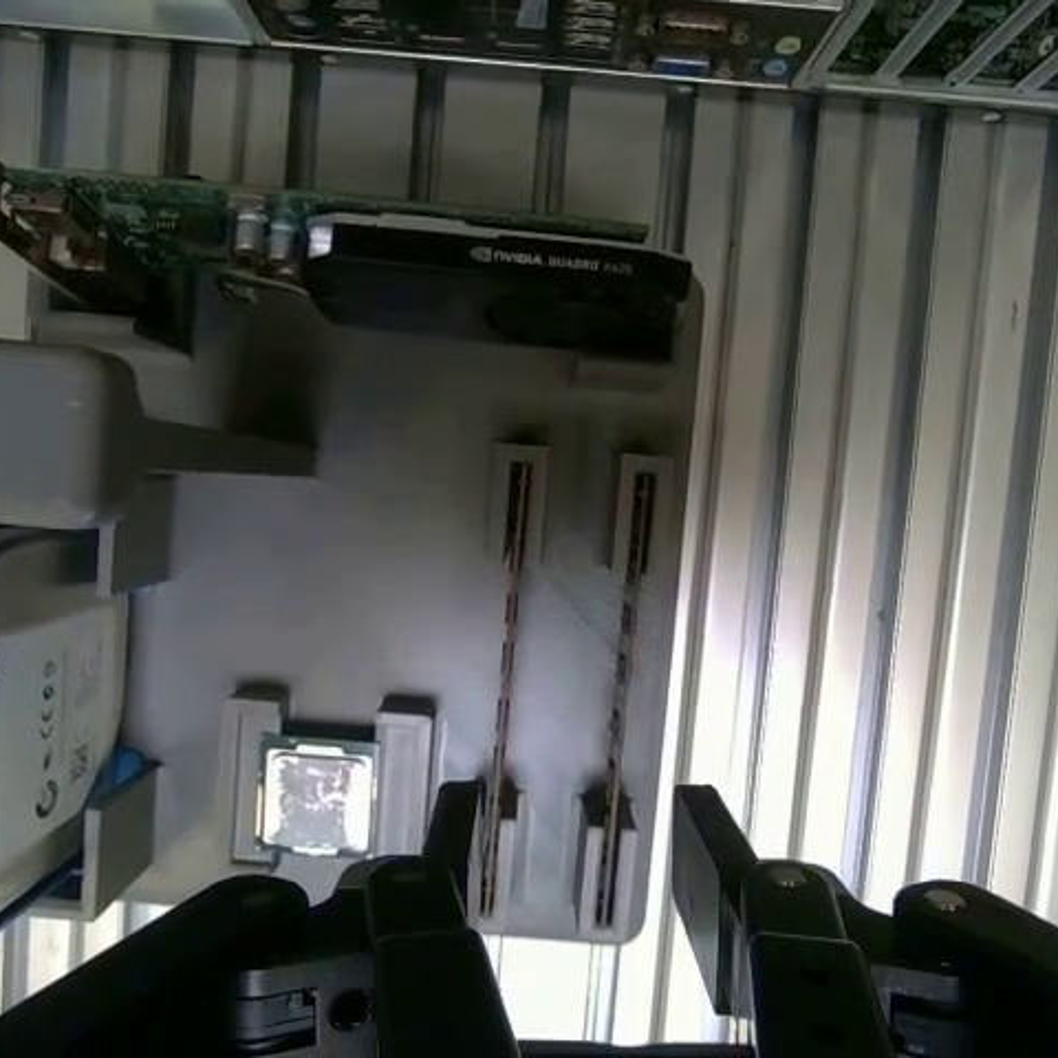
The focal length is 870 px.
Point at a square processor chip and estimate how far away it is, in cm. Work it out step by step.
Position in the image: (320, 781)
Endpoints: (313, 853), (320, 739)
Apparent size = √((320 − 313)² + (853 − 739)²) = 114 px
Actual size ≈ 3.6 cm
Depth = focal length × actual size / apparent size = 870 × 3.6 / 114 = 27.5 cm
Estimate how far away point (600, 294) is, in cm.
20.4
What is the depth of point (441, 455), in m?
0.270
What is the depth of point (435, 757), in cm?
27.4
